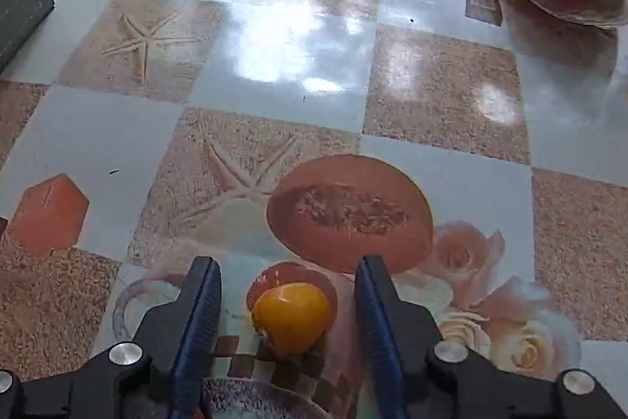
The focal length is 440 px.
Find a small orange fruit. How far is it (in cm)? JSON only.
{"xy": [290, 315], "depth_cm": 10.7}
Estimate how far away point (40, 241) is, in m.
0.13
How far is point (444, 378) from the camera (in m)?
0.07
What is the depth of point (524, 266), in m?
0.13
